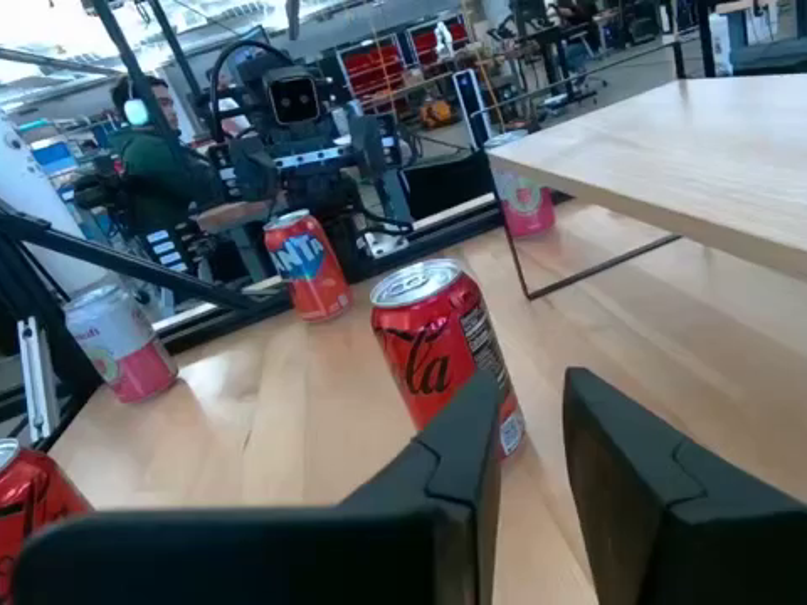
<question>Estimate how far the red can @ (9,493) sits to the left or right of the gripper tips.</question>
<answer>233 millimeters to the left</answer>
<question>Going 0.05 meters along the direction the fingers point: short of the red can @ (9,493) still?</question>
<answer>yes</answer>
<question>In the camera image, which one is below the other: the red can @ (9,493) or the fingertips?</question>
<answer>the red can @ (9,493)</answer>
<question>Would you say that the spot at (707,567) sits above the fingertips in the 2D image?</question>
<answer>no</answer>
